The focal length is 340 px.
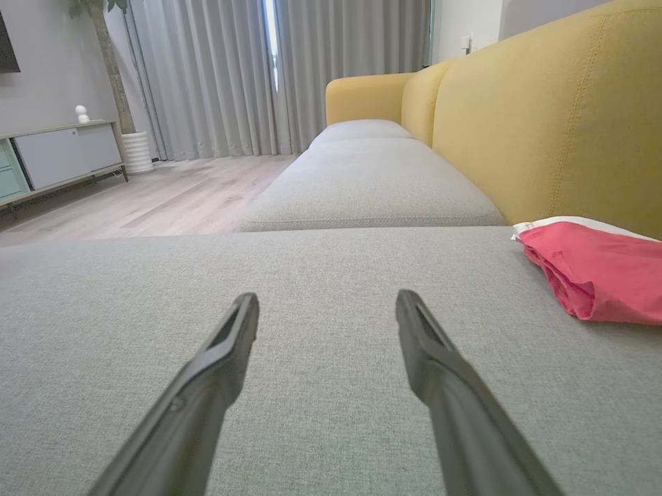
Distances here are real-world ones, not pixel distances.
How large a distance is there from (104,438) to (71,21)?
3770 millimetres

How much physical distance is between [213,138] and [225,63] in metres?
0.744

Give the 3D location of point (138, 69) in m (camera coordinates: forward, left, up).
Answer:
(3.548, 1.988, 1.838)

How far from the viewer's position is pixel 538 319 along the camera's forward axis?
0.275m

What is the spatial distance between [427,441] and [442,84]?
157.2cm

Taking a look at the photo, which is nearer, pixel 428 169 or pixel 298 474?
pixel 298 474

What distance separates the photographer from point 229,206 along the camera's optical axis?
2.063 metres

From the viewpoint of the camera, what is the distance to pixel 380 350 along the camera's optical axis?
250 mm

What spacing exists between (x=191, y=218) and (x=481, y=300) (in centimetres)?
183.6

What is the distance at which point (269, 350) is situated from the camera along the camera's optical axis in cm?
25.2

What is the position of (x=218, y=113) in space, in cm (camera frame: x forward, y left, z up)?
(367.7, 118.9, 142.4)

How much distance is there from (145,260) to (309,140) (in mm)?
3476

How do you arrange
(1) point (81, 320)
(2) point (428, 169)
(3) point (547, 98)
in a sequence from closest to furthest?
(1) point (81, 320) < (3) point (547, 98) < (2) point (428, 169)

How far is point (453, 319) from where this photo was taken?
27.8cm

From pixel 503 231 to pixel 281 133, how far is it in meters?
3.525

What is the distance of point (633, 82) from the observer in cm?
50.9

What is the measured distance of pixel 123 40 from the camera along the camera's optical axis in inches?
132.39

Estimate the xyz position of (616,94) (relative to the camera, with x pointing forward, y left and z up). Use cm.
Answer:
(51.8, -42.5, 22.9)

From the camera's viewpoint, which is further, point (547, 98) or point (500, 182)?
point (500, 182)

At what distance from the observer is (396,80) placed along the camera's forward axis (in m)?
2.651

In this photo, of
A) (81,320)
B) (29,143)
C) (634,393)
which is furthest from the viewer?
(29,143)

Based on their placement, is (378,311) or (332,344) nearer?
(332,344)

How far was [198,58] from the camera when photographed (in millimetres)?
3495
